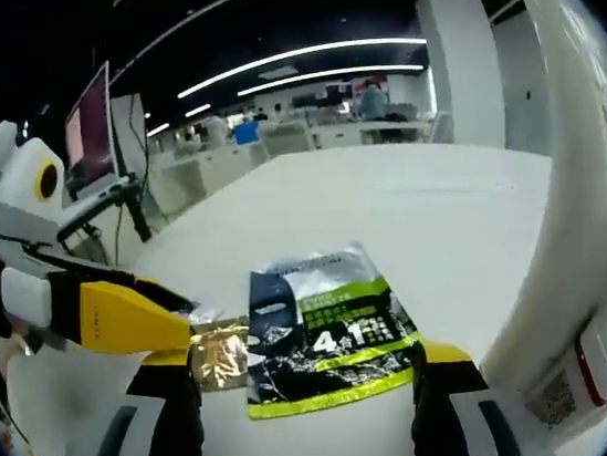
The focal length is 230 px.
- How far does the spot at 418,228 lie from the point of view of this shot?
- Around 10.2in
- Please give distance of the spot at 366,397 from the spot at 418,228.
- Around 8.2in
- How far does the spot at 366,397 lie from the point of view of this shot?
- Around 4.1in
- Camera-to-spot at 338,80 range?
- Around 162.1in
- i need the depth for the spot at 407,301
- Around 6.5in
